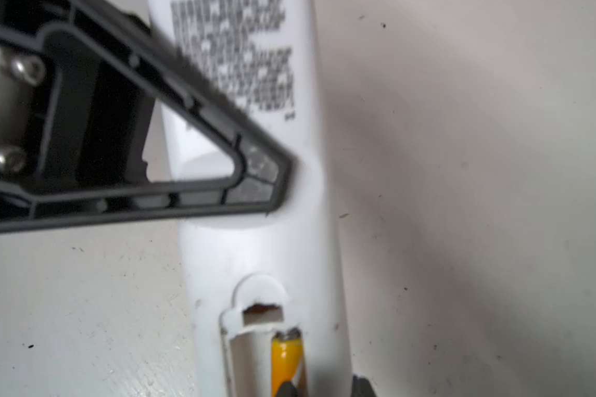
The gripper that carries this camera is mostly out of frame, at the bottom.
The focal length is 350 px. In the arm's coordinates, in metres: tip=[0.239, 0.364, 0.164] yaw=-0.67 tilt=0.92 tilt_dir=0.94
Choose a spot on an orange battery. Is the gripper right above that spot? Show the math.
Orange battery: at (287, 343)
Where the gripper would land: (323, 394)
Error right in the picture ≈ -0.011 m
Error up in the picture ≈ 0.013 m
Picture right, in the arm's axes = (cos(yaw), sin(yaw)) = (cos(-0.67), sin(-0.67)) = (0.784, -0.621)
Picture up, in the arm's axes = (-sin(yaw), cos(yaw)) = (0.621, 0.784)
Move = error right × picture right + error up × picture up = -0.011 × (0.784, -0.621) + 0.013 × (0.621, 0.784) = (-0.001, 0.017) m
Goal = tip + move = (0.239, 0.364) + (-0.001, 0.017) = (0.238, 0.381) m
Distance to move = √((-0.001)² + 0.017²) = 0.017 m
Lined up (within 0.02 m)? 0.017 < 0.02, so yes
